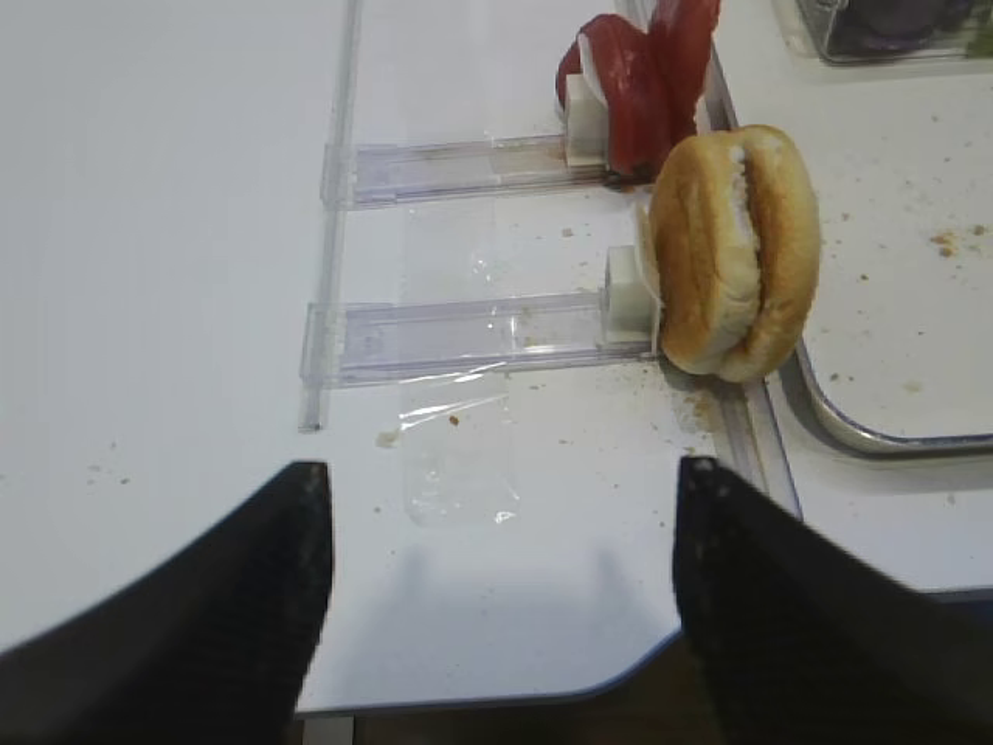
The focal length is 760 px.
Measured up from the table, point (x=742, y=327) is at 2.4 inches.
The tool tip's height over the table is 6.3 inches.
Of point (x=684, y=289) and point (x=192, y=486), point (x=192, y=486) is lower.
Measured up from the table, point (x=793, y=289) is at 3.0 inches.
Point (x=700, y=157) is 3.4 inches above the table.
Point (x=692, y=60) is 2.4 inches above the table.
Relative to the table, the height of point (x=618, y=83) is 2.1 inches.
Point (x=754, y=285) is 2.9 inches above the table.
